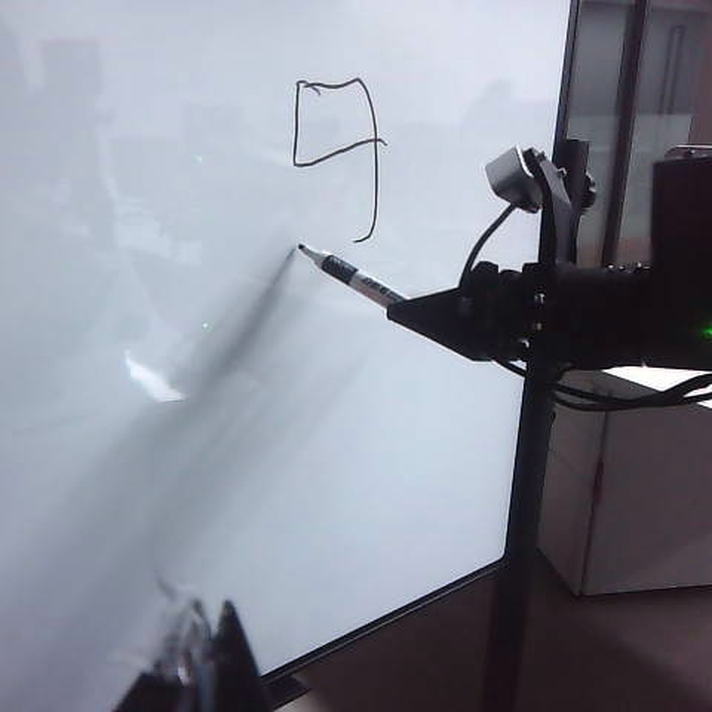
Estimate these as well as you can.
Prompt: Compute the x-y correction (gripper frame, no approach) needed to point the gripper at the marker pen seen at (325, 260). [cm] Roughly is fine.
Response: 4 centimetres to the right; 10 centimetres down

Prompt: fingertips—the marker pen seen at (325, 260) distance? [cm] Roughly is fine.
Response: 44 centimetres

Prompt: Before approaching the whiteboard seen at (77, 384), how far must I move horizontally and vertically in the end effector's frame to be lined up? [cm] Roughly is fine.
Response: 12 centimetres to the left; 15 centimetres down

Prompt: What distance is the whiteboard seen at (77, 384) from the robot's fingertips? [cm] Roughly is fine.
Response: 37 centimetres

